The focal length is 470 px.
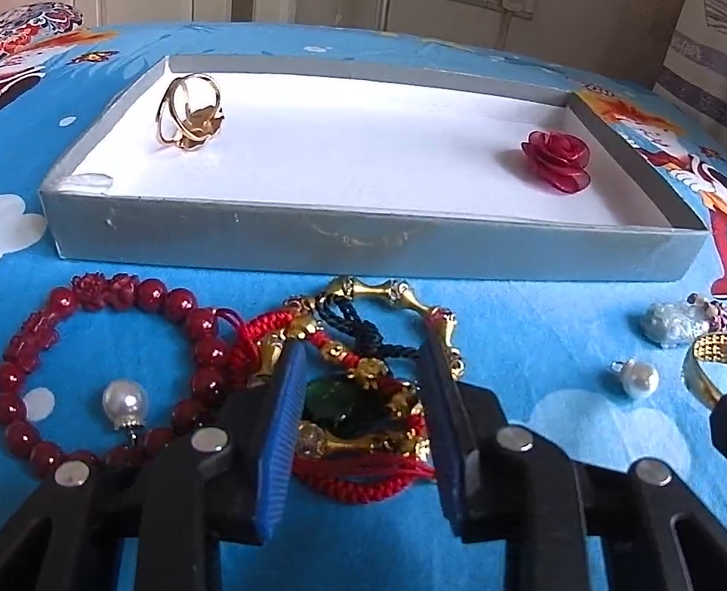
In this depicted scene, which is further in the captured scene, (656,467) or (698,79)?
(698,79)

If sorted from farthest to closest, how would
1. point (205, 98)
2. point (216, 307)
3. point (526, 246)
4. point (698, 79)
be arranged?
point (698, 79) → point (205, 98) → point (526, 246) → point (216, 307)

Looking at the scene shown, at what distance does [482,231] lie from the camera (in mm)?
165

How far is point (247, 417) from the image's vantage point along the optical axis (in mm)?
88

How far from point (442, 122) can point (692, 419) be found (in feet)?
0.75

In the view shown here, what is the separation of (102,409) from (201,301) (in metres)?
0.06

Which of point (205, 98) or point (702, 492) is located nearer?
point (702, 492)

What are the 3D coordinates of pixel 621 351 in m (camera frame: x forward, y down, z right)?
(0.166, 0.025, 0.103)

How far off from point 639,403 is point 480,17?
79.9cm

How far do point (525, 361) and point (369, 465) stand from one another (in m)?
0.07

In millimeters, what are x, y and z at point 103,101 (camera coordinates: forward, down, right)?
(275, -133, -188)

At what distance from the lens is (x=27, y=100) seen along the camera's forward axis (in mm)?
270

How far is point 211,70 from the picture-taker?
270 mm

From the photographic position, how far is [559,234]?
6.65 inches

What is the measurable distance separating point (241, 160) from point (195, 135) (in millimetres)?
32

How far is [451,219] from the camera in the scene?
0.526ft

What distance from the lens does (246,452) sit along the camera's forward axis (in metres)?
0.08

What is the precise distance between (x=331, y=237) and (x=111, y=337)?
0.09 m

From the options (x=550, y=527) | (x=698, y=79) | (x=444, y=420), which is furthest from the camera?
(x=698, y=79)

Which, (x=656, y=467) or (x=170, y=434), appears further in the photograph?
(x=170, y=434)

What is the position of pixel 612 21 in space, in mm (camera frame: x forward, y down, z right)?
(673, -499, 476)

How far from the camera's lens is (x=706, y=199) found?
0.28 m

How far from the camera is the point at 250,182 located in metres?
0.21
